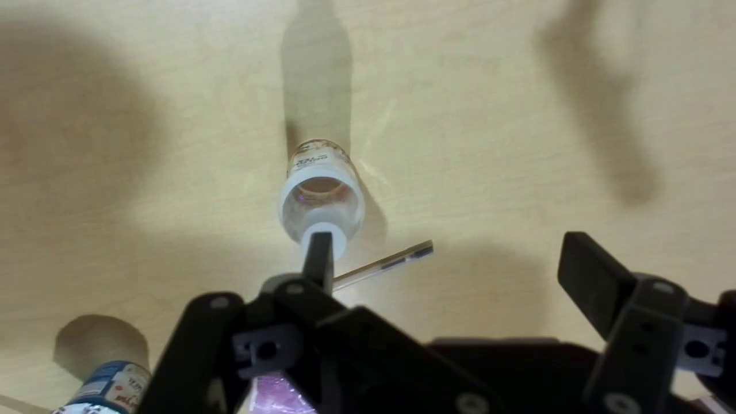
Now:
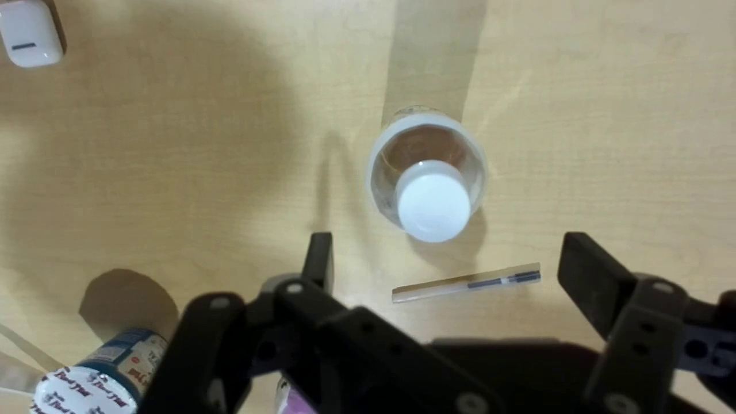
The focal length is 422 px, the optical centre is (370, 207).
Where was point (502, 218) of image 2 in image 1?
[396, 211]
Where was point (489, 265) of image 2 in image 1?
[394, 249]
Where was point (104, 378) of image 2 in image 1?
[97, 408]
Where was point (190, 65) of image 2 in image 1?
[113, 135]
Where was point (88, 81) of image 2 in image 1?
[20, 161]
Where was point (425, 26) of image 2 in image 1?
[307, 77]
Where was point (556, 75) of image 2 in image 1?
[414, 100]
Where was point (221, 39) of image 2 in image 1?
[137, 109]
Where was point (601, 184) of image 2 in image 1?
[462, 174]
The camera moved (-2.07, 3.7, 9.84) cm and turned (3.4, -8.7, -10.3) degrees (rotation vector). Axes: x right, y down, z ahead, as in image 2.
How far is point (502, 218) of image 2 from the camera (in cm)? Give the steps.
In image 1: (396, 211)
Lens distortion: small
Without the rotation = (396, 211) rotated by (-3.4, 8.7, 10.3) degrees = (458, 247)
Disparity in x = 458 - 502 = -44 px
Pixels from centre = 458 - 370 = 88 px
Depth = (focal length × move right - pixels from centre × move ahead) / disparity = (422 × (-2.07) - 88 × 9.84) / (-44) = (-873.54 - 865.92) / (-44) = -1739.46 / (-44) = 39.5 cm
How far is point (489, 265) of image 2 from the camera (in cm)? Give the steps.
In image 1: (394, 249)
Lens distortion: small
Without the rotation = (394, 249) rotated by (-3.4, 8.7, 10.3) degrees = (449, 285)
Disparity in x = 449 - 489 = -40 px
Pixels from centre = 449 - 370 = 79 px
Depth = (focal length × move right - pixels from centre × move ahead) / disparity = (422 × (-2.07) - 79 × 9.84) / (-40) = (-873.54 - 777.36) / (-40) = -1650.9 / (-40) = 41.3 cm
